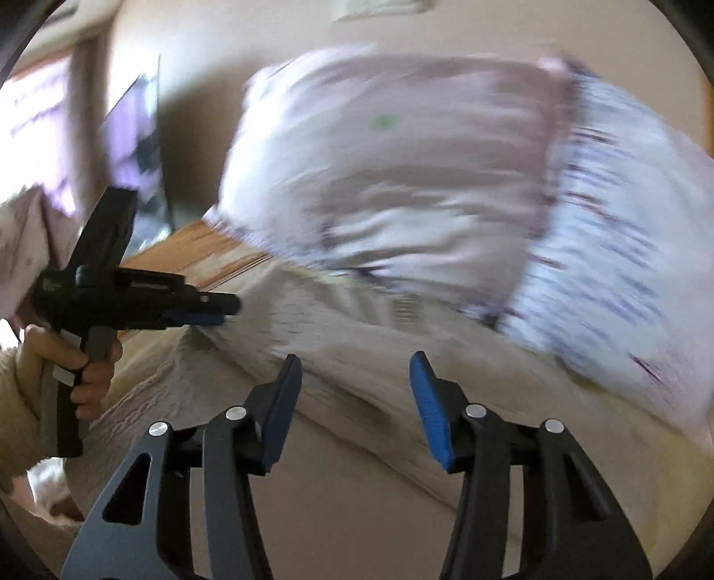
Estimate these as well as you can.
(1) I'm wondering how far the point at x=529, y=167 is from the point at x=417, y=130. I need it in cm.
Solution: Approximately 13.0 centimetres
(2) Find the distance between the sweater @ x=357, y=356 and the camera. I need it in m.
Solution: Approximately 0.192 metres
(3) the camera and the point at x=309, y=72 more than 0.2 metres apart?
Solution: Yes
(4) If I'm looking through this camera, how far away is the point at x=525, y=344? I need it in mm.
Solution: Approximately 240 millimetres
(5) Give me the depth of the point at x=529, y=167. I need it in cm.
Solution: Approximately 22.8 centimetres
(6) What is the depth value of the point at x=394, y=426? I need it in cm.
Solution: Approximately 15.6 centimetres
